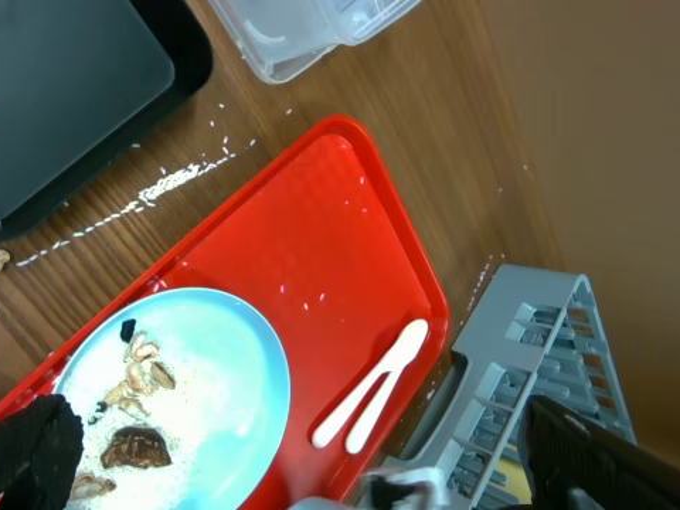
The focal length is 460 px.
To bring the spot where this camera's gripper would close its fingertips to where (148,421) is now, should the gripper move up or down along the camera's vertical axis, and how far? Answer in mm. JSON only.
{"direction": "down", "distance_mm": 79}

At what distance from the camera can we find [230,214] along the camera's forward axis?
0.352 metres

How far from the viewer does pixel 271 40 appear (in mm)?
357

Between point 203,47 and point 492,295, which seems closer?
point 203,47

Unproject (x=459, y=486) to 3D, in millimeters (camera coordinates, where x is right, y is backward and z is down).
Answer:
(116, -460, 228)

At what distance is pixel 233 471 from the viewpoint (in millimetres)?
350

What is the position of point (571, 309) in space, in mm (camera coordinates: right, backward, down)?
(309, -644, 74)

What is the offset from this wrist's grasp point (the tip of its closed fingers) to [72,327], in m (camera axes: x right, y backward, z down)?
(-0.162, -0.185, 0.013)

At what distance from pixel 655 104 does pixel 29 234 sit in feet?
2.107

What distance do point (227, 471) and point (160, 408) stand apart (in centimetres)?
8.2

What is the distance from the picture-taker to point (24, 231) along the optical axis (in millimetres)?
248

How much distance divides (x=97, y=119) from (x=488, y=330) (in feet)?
1.565

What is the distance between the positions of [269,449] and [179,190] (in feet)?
0.702

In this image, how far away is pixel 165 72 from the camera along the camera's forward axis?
31.0 cm

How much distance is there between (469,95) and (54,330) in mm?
516

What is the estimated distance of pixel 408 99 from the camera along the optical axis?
0.498 meters

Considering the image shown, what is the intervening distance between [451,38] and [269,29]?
279mm

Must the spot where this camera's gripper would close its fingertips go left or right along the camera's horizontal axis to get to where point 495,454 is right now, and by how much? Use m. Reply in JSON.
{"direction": "right", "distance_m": 0.160}

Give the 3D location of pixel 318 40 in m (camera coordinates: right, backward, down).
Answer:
(-0.016, -0.314, -0.147)

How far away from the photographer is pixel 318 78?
0.410 metres

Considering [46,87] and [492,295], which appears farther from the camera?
[492,295]

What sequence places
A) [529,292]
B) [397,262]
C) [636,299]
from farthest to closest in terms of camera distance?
[636,299] > [529,292] > [397,262]

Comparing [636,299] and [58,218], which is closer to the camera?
[58,218]

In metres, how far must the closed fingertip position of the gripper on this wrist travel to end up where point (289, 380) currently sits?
0.318

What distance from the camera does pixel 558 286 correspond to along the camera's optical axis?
22.68 inches

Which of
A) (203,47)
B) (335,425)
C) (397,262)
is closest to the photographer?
(203,47)

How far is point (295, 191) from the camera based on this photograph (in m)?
0.395
